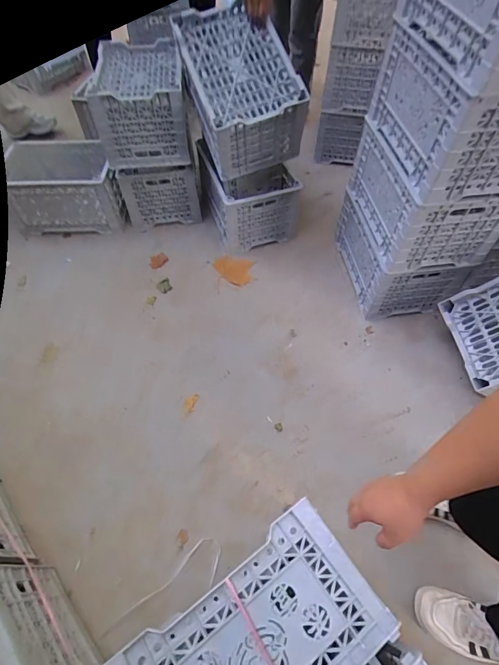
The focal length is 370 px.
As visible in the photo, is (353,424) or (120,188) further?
(120,188)

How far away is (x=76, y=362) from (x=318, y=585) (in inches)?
35.33

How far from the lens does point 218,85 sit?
41.29 inches

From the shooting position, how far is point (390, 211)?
99.5 cm

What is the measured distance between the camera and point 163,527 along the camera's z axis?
35.38 inches

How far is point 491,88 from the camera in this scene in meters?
0.63

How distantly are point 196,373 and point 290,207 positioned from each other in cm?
68.4

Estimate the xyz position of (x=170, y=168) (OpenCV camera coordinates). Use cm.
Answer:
(-27.5, -57.2, 128.1)

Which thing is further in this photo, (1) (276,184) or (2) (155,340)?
(1) (276,184)

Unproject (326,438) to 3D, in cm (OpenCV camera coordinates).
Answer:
(21.5, 29.6, 102.0)

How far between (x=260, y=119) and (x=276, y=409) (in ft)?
2.67

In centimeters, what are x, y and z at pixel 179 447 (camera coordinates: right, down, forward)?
(-19.0, 31.3, 100.2)

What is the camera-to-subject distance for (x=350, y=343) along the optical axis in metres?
1.18

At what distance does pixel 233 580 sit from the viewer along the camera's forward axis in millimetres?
621

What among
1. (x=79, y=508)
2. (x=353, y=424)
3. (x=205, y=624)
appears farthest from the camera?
(x=353, y=424)

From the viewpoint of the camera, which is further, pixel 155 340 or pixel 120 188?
pixel 120 188

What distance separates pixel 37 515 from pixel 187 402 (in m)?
0.45

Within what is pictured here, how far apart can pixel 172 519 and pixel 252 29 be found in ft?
4.46

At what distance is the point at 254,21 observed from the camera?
1049mm

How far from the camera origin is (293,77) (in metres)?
1.02

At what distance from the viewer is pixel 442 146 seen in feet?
2.46

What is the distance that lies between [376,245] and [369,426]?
52.6cm

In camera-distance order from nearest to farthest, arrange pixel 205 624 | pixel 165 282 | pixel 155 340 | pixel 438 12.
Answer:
pixel 205 624
pixel 438 12
pixel 155 340
pixel 165 282
